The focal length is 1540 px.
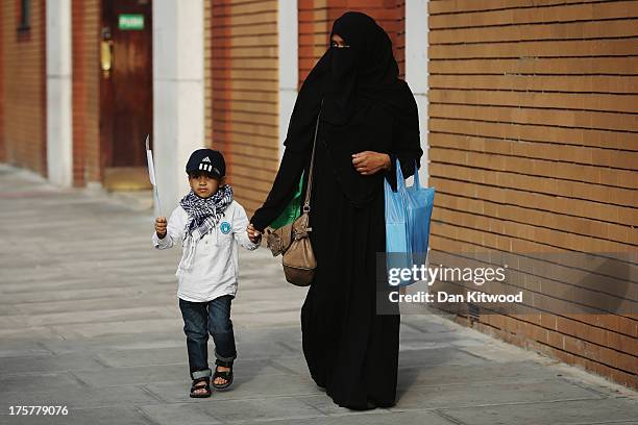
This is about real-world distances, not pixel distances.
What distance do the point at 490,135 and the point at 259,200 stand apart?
5427mm

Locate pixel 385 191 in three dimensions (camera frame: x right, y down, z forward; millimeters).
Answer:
(324, -104, 7523)

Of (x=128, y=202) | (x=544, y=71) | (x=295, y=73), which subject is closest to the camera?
(x=544, y=71)

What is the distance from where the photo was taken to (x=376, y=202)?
755 cm

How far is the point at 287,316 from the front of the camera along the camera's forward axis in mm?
10578

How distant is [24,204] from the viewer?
65.6 feet

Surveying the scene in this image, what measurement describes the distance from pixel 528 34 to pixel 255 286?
3.81 metres

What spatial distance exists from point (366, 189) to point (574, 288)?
1.77m

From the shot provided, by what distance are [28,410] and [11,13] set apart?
2041 centimetres

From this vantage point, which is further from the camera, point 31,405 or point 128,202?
point 128,202

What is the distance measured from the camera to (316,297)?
7578 mm

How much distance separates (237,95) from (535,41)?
6.89 meters

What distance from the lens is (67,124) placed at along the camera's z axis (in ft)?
74.3

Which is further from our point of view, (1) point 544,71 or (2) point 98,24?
(2) point 98,24

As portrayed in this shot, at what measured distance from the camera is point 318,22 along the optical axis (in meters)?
13.2

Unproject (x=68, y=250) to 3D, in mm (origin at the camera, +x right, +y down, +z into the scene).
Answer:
(-2403, 365, 14750)

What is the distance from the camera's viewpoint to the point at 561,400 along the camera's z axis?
25.4 ft

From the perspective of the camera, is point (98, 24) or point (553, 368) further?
point (98, 24)

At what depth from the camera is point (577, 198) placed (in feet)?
28.2

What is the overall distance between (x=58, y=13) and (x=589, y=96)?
1519 centimetres

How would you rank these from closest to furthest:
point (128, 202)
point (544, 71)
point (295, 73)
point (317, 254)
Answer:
1. point (317, 254)
2. point (544, 71)
3. point (295, 73)
4. point (128, 202)

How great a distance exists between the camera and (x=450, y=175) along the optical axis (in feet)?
33.8

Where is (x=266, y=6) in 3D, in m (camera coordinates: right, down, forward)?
(-0.50, -1.95, 14.56)
